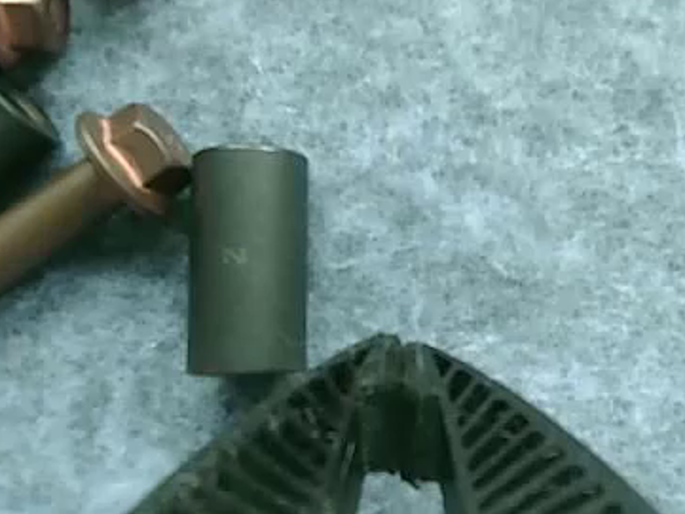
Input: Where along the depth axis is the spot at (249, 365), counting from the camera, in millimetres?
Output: 126 millimetres.
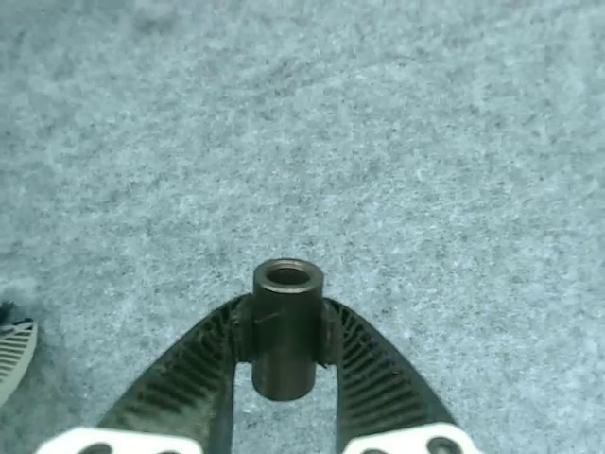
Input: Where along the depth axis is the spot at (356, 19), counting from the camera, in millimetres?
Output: 167 millimetres.
